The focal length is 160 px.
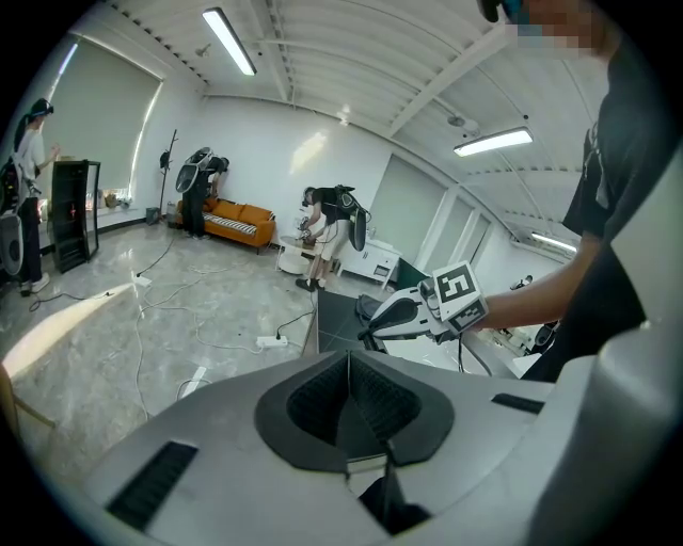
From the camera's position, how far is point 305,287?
2026mm

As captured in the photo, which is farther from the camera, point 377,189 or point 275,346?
point 377,189

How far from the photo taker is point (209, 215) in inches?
84.96

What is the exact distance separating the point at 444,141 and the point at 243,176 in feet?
11.94

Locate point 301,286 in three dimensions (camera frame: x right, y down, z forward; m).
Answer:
(-0.538, 0.180, 2.029)

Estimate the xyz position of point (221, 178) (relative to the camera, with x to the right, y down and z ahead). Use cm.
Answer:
(-232.9, -179.9, 238.9)

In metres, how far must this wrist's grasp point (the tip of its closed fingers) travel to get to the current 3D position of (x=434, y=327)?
0.18

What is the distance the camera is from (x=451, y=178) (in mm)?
2917

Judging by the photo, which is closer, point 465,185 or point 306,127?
point 306,127

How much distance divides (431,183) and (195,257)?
14.481ft

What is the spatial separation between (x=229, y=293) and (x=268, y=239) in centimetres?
156.2

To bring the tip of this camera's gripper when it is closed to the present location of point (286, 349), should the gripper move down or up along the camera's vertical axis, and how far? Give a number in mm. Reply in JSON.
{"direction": "down", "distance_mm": 529}

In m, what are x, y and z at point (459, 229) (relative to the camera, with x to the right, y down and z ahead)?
(2.899, -1.067, 3.451)

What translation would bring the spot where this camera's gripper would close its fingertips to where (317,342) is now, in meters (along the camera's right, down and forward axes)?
(-0.065, 0.102, 0.226)

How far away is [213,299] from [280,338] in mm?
748

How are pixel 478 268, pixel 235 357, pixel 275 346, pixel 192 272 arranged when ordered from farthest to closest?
pixel 478 268
pixel 192 272
pixel 275 346
pixel 235 357

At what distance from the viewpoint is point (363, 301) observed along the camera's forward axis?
56.6 centimetres

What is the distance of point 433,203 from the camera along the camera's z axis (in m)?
3.16

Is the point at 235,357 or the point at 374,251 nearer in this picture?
the point at 235,357

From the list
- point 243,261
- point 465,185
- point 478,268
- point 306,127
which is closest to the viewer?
point 243,261

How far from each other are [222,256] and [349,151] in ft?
9.14

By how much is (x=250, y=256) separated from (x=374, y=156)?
2.85 meters

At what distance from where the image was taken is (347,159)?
8.615 feet

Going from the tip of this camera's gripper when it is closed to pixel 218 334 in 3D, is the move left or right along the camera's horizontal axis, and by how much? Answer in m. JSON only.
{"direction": "left", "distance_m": 0.919}

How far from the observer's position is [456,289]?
0.670ft

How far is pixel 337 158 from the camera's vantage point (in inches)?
102.39

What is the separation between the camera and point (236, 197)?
2577mm
